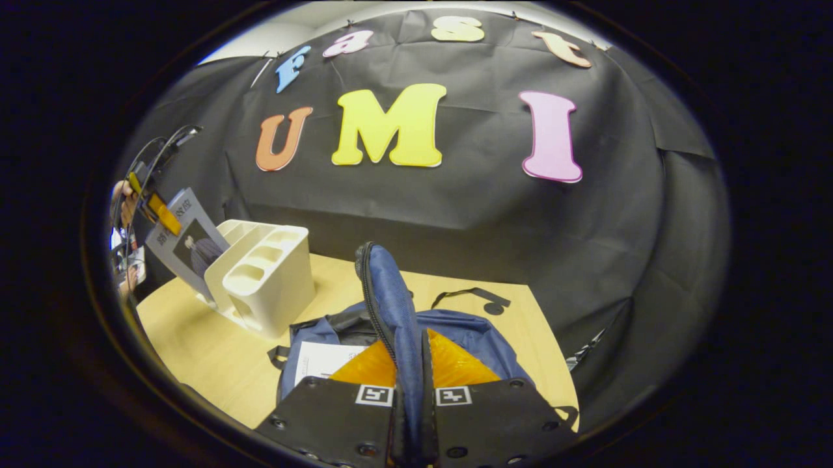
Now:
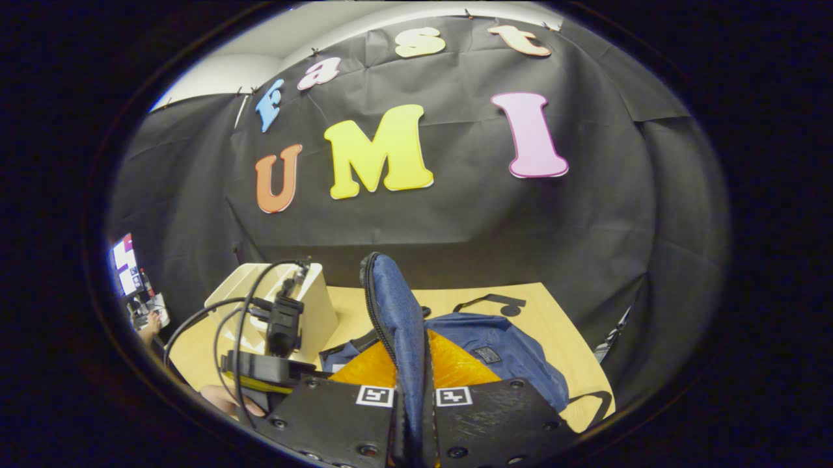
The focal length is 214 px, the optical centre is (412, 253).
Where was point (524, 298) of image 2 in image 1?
[509, 298]
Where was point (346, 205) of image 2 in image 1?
[345, 172]
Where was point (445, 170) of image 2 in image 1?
[455, 154]
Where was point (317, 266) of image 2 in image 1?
[303, 231]
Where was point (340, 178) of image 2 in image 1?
[345, 144]
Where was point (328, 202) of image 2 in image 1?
[327, 167]
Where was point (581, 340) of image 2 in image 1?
[558, 351]
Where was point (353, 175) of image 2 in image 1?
[359, 144]
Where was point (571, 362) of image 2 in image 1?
[544, 371]
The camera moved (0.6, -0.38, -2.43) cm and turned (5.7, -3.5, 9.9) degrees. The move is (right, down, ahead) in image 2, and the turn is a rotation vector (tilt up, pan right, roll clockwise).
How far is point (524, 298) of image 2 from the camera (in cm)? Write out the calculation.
In image 1: (509, 298)
Lens distortion: too large to triangulate
Estimated depth: about 53.6 cm
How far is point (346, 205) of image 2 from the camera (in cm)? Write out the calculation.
In image 1: (345, 172)
Lens distortion: too large to triangulate
Estimated depth: about 66.1 cm
